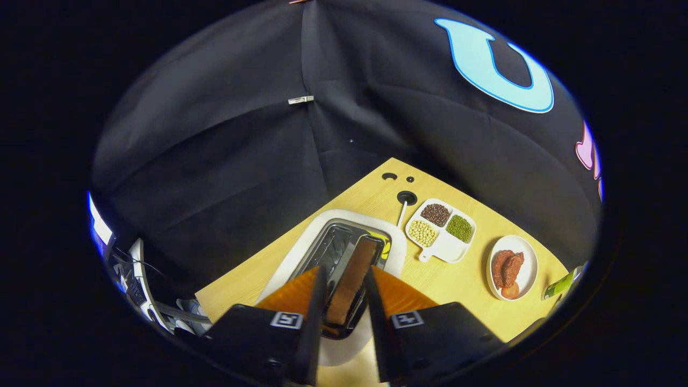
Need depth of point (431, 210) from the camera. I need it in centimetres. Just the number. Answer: 38.9
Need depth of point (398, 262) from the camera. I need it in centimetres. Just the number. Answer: 16.5
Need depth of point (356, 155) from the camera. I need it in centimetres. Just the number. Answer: 77.3
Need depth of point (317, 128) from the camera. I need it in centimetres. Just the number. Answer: 70.2
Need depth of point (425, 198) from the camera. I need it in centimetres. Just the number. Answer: 44.7
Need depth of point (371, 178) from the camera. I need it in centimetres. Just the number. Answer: 52.0
